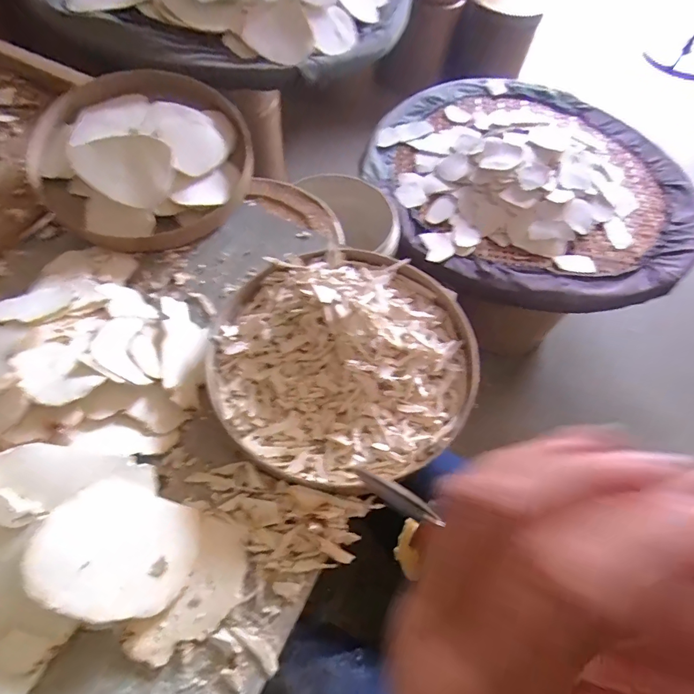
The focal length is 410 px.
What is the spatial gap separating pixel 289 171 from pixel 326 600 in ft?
3.993

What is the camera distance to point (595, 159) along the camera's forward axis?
3.179ft

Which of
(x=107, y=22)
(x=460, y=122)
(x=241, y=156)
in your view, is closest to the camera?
(x=241, y=156)

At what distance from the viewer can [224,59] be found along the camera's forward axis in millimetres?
814

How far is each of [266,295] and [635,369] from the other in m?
1.191

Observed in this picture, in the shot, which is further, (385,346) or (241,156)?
(241,156)

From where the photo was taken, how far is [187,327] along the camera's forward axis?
50.7 centimetres

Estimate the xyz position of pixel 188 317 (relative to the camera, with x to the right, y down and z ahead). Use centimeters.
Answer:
(-20.3, -3.8, 51.9)

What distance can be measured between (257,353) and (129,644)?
0.292 metres

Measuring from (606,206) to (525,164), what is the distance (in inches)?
8.77

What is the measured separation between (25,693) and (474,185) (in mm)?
1058

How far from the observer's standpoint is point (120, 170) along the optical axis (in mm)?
545

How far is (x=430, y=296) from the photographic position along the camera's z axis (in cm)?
53.2

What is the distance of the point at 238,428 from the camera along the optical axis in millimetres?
437

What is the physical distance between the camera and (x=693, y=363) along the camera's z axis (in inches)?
45.05

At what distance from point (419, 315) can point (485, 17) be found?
4.188ft

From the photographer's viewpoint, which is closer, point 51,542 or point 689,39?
point 51,542

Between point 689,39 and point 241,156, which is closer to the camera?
point 241,156

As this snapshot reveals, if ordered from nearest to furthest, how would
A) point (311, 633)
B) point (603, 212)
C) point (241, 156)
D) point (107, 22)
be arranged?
point (311, 633)
point (241, 156)
point (107, 22)
point (603, 212)

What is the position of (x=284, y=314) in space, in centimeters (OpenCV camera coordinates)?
(-7.5, -4.0, 49.0)

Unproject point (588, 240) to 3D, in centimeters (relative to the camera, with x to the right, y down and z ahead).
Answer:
(53.5, -23.7, 90.1)

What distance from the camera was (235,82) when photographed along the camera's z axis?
33.54 inches

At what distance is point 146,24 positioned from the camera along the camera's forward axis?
0.789 meters
